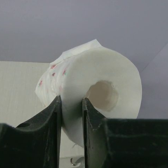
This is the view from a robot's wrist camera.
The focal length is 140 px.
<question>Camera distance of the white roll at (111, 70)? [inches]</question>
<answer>6.1 inches.</answer>
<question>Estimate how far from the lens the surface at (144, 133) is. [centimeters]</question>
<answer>3.2 centimeters.</answer>
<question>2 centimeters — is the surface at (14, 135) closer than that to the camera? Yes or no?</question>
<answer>No.</answer>
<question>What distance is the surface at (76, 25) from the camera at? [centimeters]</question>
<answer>31.5 centimeters.</answer>
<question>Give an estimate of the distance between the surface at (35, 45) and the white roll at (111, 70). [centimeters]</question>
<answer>25.0 centimeters.</answer>
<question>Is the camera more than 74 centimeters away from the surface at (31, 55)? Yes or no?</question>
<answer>No.</answer>
